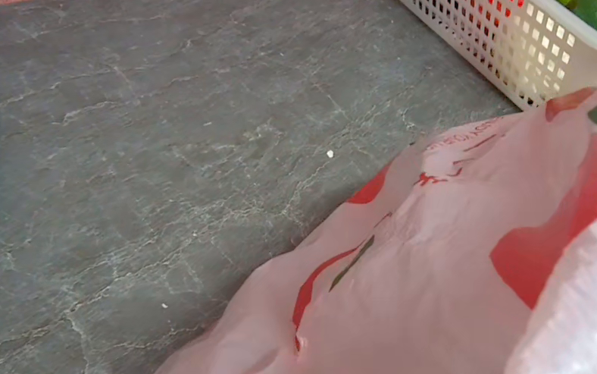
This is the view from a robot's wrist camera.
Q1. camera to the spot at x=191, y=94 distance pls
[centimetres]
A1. 45.4

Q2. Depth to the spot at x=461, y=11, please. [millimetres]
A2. 478

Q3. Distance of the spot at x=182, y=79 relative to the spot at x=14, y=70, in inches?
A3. 5.0

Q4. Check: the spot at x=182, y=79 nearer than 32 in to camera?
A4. Yes

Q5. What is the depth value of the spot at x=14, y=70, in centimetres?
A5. 46.1

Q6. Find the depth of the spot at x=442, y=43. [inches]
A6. 21.0

